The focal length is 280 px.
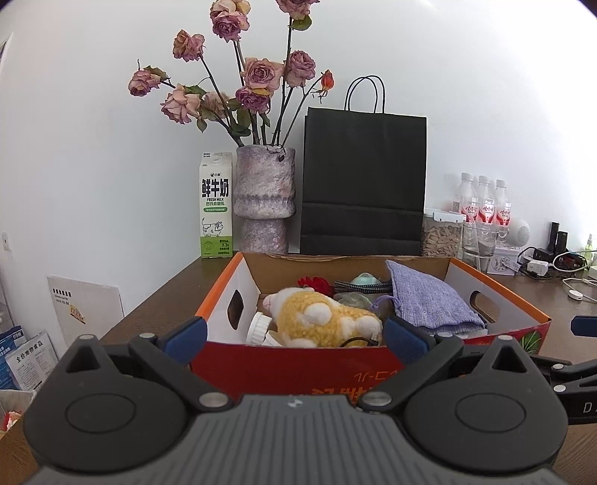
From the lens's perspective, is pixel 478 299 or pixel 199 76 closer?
pixel 478 299

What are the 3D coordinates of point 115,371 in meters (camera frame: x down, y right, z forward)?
(0.036, -0.053, 0.063)

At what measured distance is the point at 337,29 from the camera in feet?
1.81

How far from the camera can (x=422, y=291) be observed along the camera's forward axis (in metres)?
0.28

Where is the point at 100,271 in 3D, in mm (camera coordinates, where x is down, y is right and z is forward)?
(73, -653, 761)

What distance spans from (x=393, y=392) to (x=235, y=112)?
0.61 m

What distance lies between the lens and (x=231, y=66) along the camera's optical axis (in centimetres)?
59.3

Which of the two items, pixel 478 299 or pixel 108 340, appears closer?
pixel 108 340

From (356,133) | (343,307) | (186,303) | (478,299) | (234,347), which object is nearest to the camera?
(234,347)

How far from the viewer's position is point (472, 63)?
1.766 feet

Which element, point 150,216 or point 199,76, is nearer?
point 199,76

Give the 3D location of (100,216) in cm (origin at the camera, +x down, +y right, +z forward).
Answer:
(-10.4, -61.5, 71.4)

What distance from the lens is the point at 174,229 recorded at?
2.325 feet

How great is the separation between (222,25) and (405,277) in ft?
1.56

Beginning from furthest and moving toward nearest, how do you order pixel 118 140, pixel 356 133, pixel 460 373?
pixel 118 140, pixel 356 133, pixel 460 373

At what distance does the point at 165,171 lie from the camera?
2.204 ft

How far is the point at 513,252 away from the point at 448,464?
2.279ft

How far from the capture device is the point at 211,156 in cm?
58.2

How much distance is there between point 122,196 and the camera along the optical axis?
69.5 centimetres

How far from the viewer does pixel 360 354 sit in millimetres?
174

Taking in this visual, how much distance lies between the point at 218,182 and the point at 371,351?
0.51 meters

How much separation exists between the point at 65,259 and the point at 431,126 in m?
1.25

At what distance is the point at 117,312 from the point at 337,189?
806 mm
